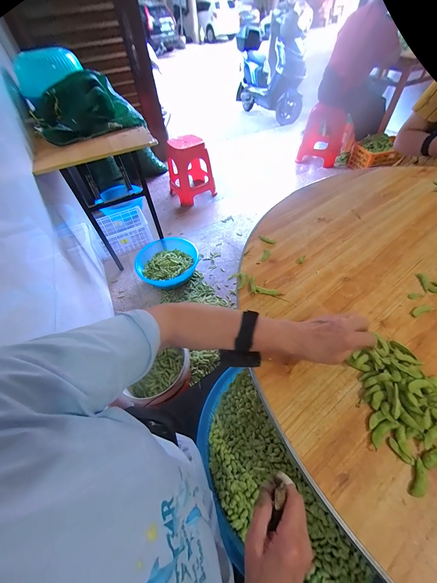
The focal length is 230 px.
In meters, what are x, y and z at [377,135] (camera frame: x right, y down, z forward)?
(1.444, -1.415, 2.047)

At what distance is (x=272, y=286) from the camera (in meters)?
0.532

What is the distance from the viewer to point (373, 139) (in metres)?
2.081

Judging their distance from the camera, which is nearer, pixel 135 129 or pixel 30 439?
pixel 30 439

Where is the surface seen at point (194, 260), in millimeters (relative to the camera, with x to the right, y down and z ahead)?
(-168, -217, 1561)

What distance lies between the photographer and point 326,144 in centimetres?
231.0

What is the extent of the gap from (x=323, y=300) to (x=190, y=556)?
1.481 ft

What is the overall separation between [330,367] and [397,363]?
105 millimetres

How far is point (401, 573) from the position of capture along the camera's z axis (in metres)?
0.262

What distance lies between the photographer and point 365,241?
1.987ft

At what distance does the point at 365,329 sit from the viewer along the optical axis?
0.357m

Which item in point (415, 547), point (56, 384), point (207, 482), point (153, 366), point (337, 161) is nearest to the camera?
point (56, 384)

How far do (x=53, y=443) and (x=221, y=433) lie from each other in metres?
0.389

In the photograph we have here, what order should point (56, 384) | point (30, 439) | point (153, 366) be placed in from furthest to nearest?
1. point (153, 366)
2. point (56, 384)
3. point (30, 439)

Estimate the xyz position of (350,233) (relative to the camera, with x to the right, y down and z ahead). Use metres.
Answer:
(0.370, -0.162, 0.630)

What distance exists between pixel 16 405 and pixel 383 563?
43.3 centimetres

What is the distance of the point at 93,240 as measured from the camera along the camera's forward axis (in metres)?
1.605

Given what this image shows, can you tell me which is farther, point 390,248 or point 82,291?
point 82,291

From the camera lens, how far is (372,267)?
549 millimetres

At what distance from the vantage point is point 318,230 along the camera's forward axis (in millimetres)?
640

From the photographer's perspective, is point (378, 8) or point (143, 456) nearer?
point (143, 456)

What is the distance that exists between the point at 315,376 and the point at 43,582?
386 millimetres

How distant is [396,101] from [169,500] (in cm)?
299.4
